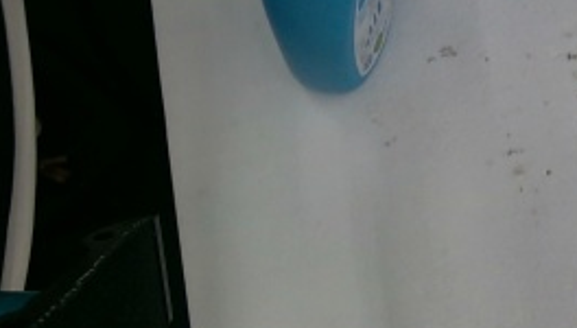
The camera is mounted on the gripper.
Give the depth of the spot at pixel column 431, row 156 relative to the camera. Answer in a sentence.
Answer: The spot at pixel column 431, row 156 is at a depth of 10 inches.
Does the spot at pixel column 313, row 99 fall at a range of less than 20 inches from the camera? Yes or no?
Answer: Yes.
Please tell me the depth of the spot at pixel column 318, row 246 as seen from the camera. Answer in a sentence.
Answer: By my estimate, the spot at pixel column 318, row 246 is 10 inches from the camera.
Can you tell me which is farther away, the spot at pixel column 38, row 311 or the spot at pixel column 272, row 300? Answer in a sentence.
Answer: Of the spot at pixel column 38, row 311 and the spot at pixel column 272, row 300, the one with the larger depth is the spot at pixel column 272, row 300.
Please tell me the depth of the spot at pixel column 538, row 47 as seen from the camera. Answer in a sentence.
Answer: The estimated depth of the spot at pixel column 538, row 47 from the camera is 10 inches.
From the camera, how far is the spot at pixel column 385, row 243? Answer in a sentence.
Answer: The camera is separated from the spot at pixel column 385, row 243 by 9 inches.
